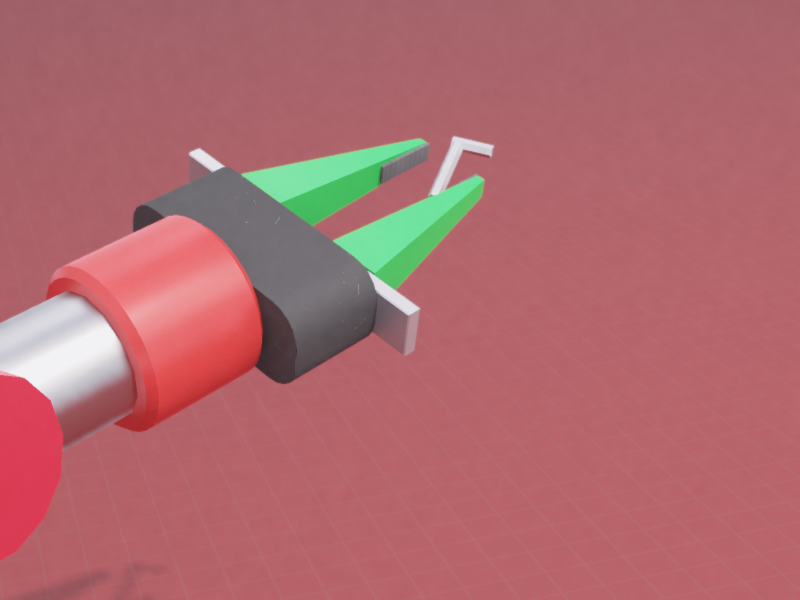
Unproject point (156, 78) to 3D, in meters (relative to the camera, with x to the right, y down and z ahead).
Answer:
(-0.424, -0.386, 2.545)

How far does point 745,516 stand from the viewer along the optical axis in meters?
1.00

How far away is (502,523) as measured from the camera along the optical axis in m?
1.00

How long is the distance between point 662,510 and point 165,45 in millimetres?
2056

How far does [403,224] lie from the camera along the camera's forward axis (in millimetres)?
569

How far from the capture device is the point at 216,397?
48.20 inches

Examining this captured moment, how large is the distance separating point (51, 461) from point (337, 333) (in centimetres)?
11.3

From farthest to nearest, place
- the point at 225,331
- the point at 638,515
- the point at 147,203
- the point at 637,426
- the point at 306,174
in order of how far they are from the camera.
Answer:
the point at 637,426
the point at 638,515
the point at 306,174
the point at 147,203
the point at 225,331

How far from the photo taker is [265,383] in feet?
4.10

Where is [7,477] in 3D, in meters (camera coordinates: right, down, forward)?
(-0.123, 0.056, 0.459)

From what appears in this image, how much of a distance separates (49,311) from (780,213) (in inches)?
51.64

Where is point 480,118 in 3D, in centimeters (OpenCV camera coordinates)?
(12.0, -27.1, 217.8)

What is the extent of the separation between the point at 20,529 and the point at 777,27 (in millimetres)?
2601

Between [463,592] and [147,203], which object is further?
[463,592]

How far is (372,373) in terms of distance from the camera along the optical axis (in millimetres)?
1263

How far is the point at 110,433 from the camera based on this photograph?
116.3 cm

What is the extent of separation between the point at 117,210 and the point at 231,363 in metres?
1.29

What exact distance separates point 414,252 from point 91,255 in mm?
128

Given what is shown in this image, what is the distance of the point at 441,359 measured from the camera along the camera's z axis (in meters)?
1.29

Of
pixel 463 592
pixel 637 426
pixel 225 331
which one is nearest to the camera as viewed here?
pixel 225 331

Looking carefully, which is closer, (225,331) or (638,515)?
(225,331)

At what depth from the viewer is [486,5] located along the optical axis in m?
3.23
